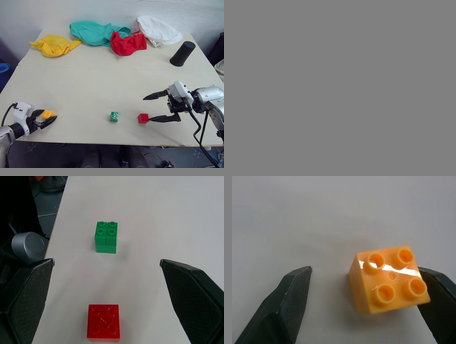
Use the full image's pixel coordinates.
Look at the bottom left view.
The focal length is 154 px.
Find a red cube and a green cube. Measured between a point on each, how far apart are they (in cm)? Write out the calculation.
Red cube: pixel (104, 327), depth ~ 14.1 cm
Green cube: pixel (106, 236), depth ~ 20.6 cm
Gap in the image plane ~ 8.9 cm
Depth gap = 20.6 - 14.1 = 6.5 cm
Total distance = sqrt(gap in the image plane**2 + depth gap**2) = sqrt(8.9**2 + 6.5**2) = 11.0 cm
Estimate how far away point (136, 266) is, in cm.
21.7
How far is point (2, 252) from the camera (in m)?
0.327
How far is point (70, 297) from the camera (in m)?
0.193
